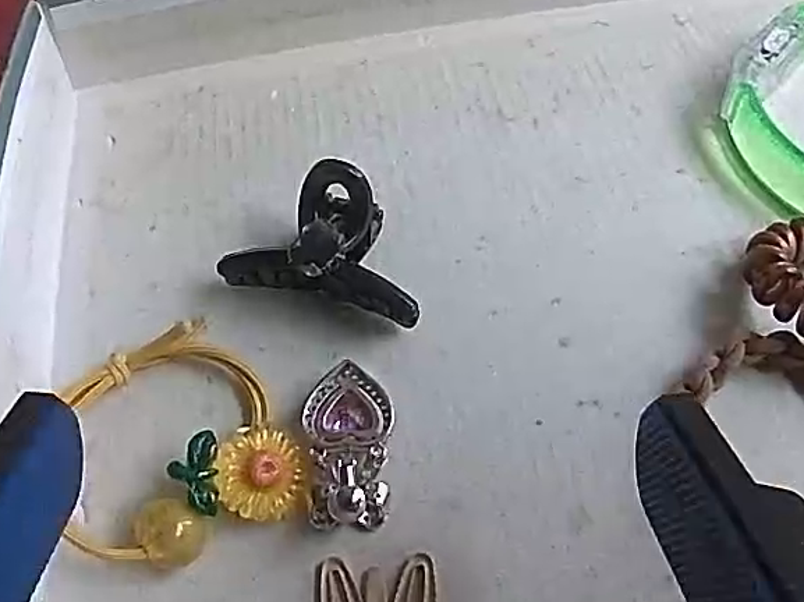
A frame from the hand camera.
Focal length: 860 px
> Which has the lower depth value, the sunflower charm at (x=261, y=482) or the white tray at (x=516, y=73)?
sunflower charm
> I'm curious how wide the sunflower charm at (x=261, y=482) is. Give it in centimetres.
1.8
